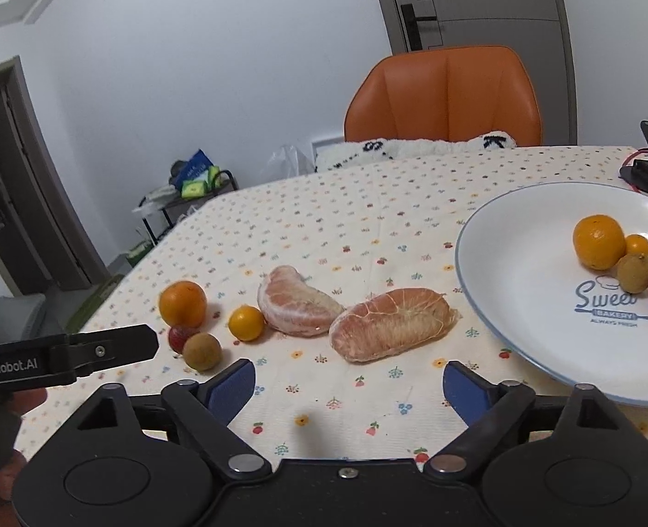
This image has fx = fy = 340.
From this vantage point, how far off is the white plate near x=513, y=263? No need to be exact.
8 inches

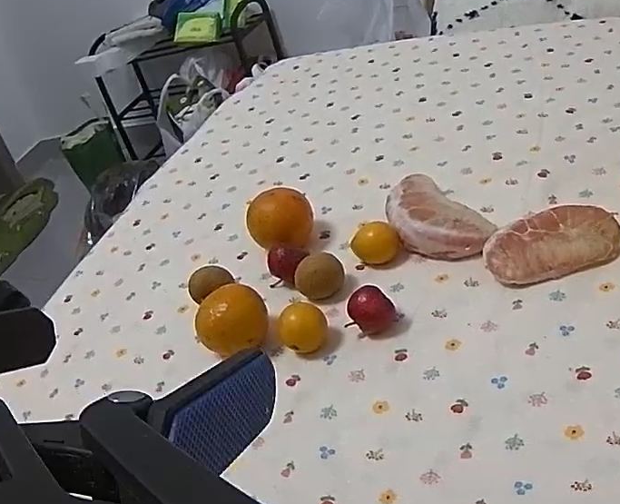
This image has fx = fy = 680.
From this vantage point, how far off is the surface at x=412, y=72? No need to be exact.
23 inches

